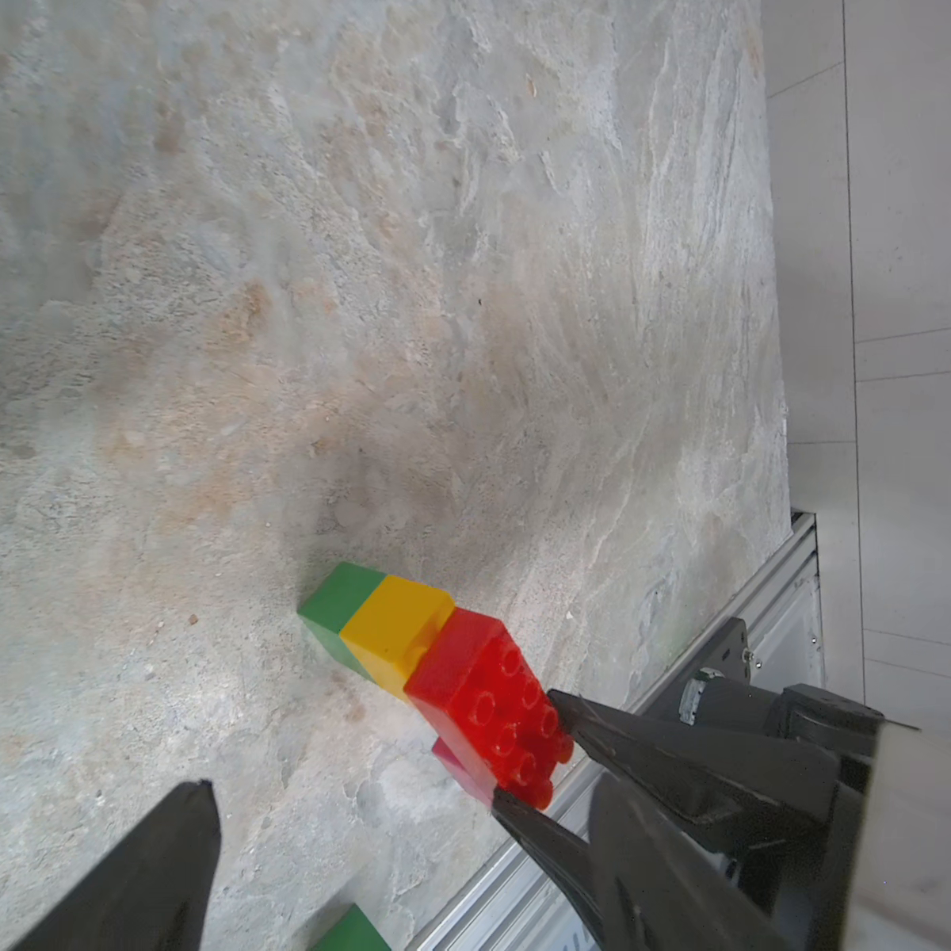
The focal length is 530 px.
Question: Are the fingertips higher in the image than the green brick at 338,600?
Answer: No.

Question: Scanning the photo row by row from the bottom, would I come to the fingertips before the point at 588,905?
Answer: No.

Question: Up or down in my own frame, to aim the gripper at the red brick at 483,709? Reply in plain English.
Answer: For pointing at the red brick at 483,709, the required vertical shift in gripper coordinates is down.

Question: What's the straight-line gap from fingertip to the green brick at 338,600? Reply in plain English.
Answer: The Euclidean distance from the gripper fingertips to the green brick at 338,600 is 135 mm.

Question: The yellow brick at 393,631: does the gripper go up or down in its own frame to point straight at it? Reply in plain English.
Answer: In gripper coordinates, pointing straight at the yellow brick at 393,631 requires the gripper to move down.

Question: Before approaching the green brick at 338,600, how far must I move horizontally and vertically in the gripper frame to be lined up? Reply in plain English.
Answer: To center the green brick at 338,600 on the tool axis, the gripper moves 28 mm left and 50 mm down.

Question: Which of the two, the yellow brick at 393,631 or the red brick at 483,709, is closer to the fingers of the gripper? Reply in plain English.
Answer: If you compare the yellow brick at 393,631 and the red brick at 483,709, the one nearest the gripper jaws is the red brick.

